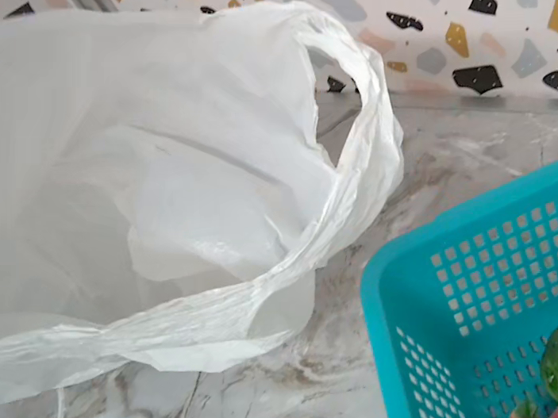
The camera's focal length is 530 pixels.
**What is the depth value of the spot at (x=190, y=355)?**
It's roughly 9.6 inches from the lens.

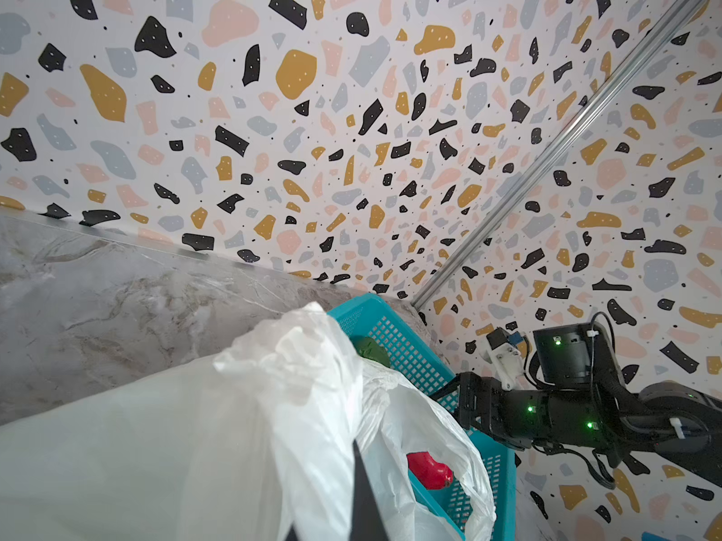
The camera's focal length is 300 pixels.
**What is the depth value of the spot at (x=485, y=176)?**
It's roughly 30.1 inches from the lens.

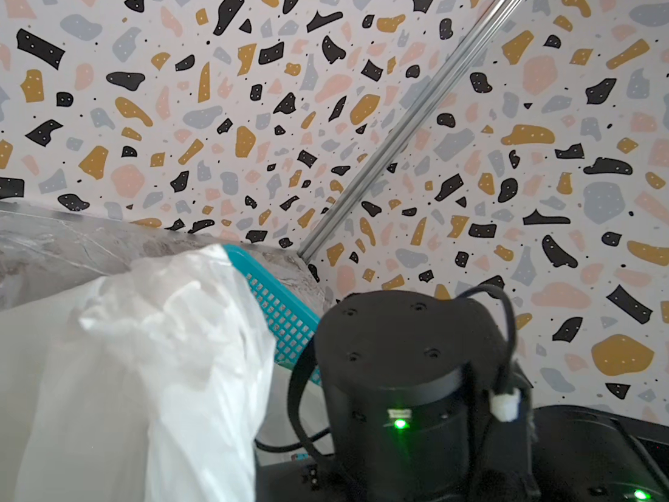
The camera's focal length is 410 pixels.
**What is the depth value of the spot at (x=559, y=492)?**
It's roughly 7.7 inches from the lens.

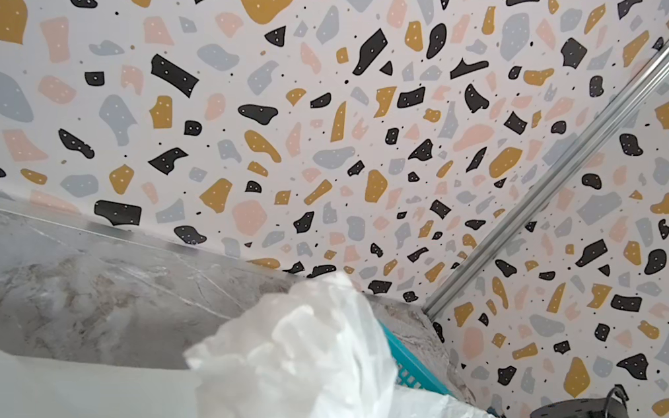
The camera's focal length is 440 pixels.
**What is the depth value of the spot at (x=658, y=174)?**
It's roughly 29.0 inches from the lens.

